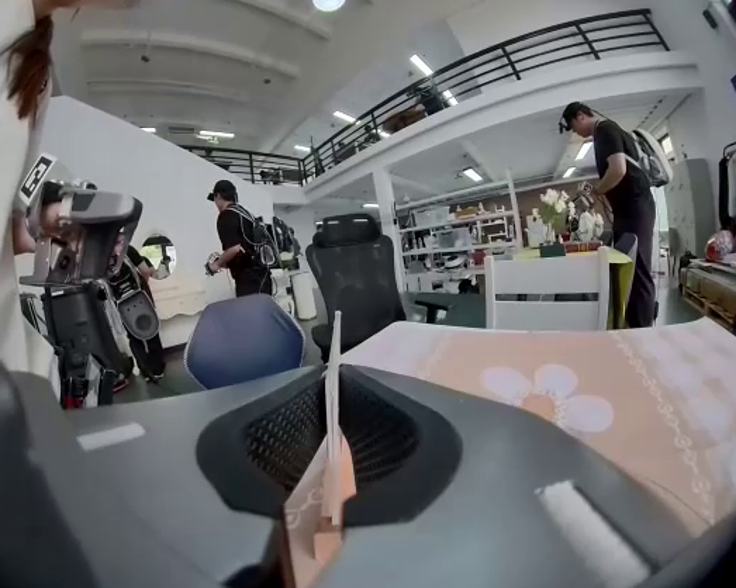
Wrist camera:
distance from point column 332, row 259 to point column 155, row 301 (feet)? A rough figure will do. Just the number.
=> 7
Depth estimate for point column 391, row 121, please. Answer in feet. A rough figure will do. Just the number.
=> 11
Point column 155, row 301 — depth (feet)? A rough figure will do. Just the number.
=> 5
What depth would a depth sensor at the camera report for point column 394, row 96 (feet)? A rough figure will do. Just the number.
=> 9
